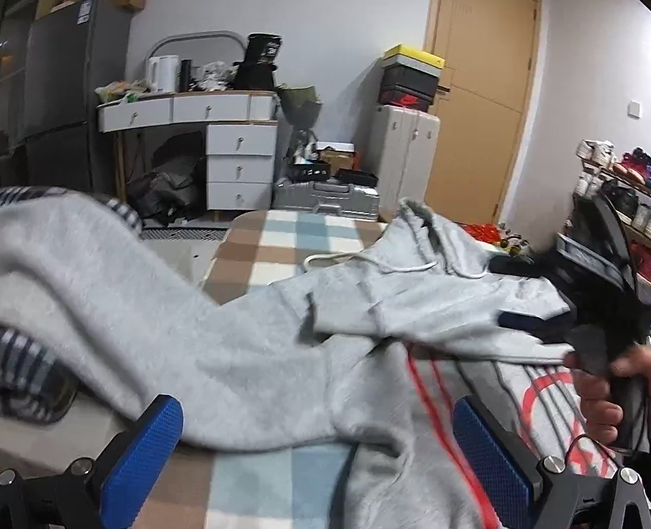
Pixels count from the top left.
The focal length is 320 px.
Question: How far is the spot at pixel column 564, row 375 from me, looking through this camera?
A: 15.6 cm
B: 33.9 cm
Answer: B

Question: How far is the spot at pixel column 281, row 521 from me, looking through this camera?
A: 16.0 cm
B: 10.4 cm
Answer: A

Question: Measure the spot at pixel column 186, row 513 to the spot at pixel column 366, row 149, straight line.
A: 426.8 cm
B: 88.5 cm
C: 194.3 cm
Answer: C

